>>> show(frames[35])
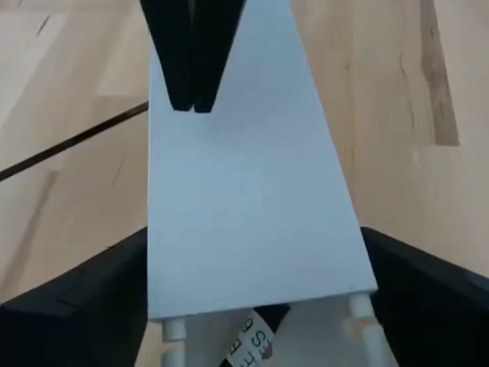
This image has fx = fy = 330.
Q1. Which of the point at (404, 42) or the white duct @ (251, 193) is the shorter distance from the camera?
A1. The white duct @ (251, 193).

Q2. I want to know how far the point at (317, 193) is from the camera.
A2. 3.7 inches.

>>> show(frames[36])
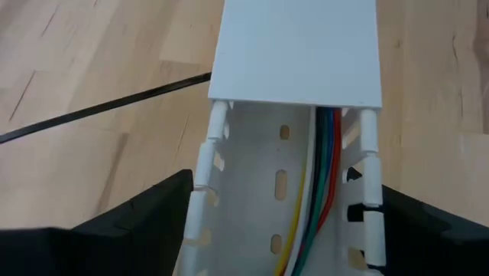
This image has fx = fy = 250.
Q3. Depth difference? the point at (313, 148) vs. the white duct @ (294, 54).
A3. 0.9 inches.

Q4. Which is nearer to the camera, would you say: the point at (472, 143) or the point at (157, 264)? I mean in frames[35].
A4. The point at (157, 264).

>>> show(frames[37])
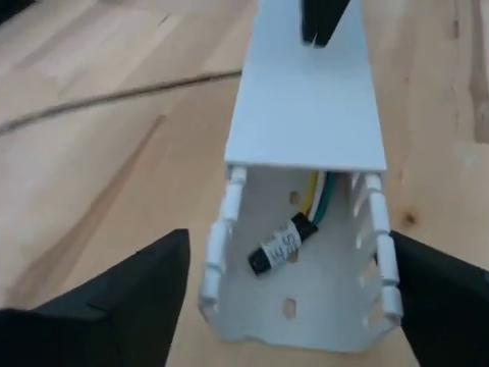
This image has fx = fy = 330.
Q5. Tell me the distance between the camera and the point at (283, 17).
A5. 6.2 inches.

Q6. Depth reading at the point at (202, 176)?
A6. 7.1 inches.

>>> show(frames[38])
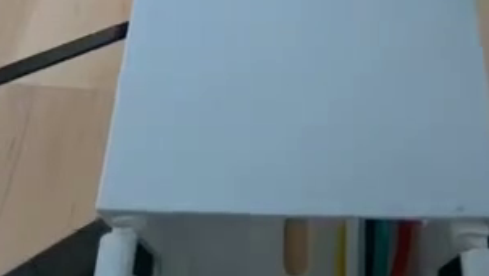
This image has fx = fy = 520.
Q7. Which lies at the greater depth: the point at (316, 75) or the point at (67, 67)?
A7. The point at (67, 67).

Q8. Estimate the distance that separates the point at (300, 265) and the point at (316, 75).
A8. 1.9 inches.

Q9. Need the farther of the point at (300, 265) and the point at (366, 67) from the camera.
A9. The point at (300, 265).

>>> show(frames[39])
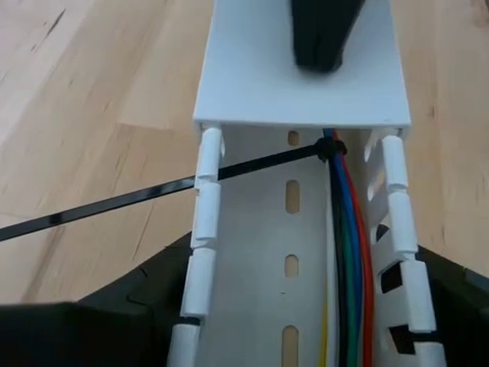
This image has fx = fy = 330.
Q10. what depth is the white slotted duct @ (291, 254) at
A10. 4.7 inches.

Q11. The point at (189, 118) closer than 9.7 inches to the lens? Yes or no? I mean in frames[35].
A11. Yes.

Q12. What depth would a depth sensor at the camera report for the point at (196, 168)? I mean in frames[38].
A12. 3.3 inches.

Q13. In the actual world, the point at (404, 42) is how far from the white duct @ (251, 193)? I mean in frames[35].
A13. 6.1 inches.

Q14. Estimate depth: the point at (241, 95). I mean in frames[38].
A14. 3.5 inches.

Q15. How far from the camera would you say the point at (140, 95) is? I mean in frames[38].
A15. 3.6 inches.

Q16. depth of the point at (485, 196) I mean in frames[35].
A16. 5.7 inches.

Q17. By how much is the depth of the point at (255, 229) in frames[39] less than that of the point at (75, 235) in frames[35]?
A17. 0.9 inches.

